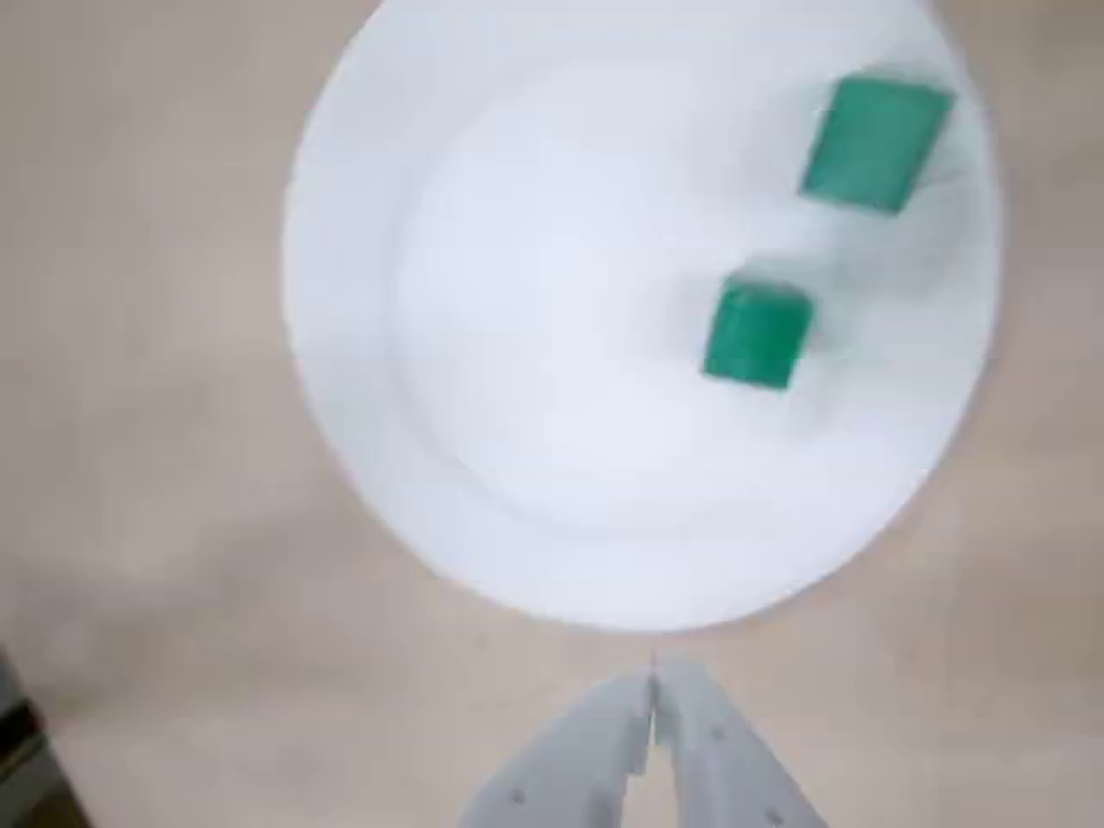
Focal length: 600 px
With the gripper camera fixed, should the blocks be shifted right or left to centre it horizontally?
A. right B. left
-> B
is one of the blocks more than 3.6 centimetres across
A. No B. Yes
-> A
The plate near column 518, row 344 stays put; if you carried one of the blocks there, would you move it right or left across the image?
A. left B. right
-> A
